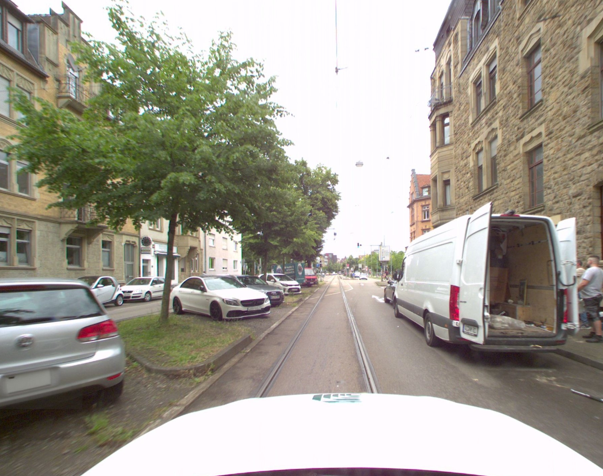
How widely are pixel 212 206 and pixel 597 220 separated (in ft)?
32.0

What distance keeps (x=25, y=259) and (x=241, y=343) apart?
16.8 meters

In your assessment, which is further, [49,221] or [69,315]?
[49,221]

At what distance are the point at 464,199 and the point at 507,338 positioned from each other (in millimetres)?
13519

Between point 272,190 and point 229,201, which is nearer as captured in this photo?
point 229,201

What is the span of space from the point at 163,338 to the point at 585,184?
35.9 ft

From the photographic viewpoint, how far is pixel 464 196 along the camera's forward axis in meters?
16.7

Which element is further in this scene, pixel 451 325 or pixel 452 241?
pixel 452 241

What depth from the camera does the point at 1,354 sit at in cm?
305

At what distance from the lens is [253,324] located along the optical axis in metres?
9.41

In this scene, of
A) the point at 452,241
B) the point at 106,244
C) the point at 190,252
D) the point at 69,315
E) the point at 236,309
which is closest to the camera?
the point at 69,315

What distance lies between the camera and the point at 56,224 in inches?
759

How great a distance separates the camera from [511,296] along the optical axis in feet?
21.5

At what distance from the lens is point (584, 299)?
6.07 metres

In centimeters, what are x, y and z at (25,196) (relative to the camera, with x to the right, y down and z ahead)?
(-1324, -187, 1755)

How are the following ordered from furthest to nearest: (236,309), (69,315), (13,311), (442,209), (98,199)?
1. (442,209)
2. (236,309)
3. (98,199)
4. (69,315)
5. (13,311)

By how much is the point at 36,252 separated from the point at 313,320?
15.8m

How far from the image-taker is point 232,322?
28.3ft

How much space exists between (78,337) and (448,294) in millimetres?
5098

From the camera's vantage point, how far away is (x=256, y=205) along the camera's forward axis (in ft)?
27.1

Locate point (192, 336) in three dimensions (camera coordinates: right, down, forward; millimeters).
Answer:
(-2253, 2058, 6920)

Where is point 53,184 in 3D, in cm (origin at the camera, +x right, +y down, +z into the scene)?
(-511, -105, 751)

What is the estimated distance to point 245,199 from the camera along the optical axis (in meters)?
8.03
